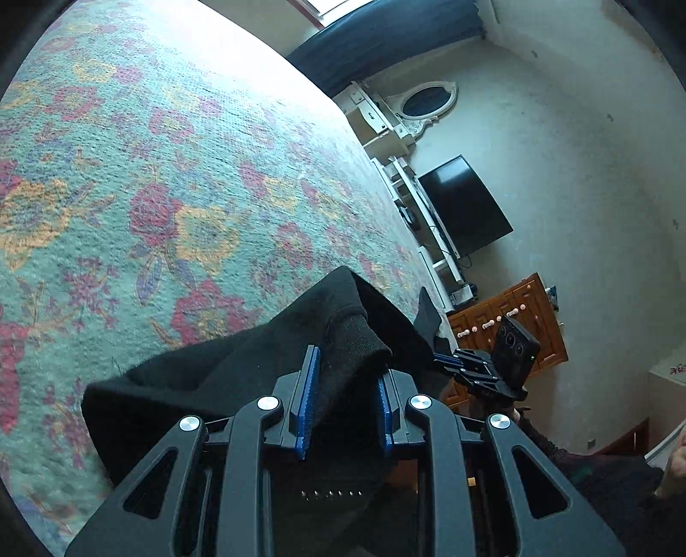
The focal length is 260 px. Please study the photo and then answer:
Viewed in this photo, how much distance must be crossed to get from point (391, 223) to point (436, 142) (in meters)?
1.992

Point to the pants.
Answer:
(344,337)

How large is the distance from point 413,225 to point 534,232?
3.470 ft

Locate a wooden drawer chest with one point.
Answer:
(518,314)

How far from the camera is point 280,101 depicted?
622mm

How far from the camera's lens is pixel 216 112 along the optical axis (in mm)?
335

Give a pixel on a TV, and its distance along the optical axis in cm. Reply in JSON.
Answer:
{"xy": [463, 206], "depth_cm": 187.5}

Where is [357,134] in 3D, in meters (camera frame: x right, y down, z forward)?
(0.132, -1.571, 2.389)

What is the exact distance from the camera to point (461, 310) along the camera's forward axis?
1.915 m

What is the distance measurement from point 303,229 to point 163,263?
0.249 m

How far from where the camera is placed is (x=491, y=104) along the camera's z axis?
1948 mm

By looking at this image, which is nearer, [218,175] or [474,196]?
[218,175]

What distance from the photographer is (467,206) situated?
6.081 ft

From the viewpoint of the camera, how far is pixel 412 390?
9.4cm

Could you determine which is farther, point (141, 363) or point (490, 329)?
point (490, 329)

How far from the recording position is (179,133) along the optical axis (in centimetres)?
24.9

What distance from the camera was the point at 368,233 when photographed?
2.204ft

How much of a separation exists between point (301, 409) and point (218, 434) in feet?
0.098

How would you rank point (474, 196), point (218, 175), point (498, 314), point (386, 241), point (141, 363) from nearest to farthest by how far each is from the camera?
point (141, 363), point (218, 175), point (386, 241), point (498, 314), point (474, 196)

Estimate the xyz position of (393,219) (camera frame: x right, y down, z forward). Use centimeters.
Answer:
(19.8, -27.1, 103.0)
